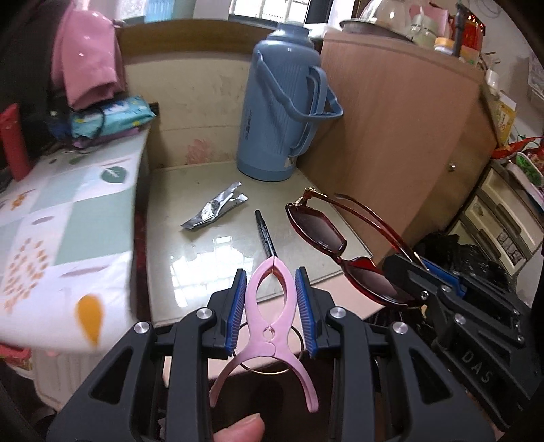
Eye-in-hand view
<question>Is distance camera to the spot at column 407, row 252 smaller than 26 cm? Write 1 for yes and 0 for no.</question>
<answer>1</answer>
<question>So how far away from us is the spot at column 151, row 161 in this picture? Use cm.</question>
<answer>48.5</answer>
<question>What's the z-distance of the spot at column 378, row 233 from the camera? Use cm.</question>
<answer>36.7</answer>
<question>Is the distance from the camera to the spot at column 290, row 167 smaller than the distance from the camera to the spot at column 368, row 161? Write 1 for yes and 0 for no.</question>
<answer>0</answer>
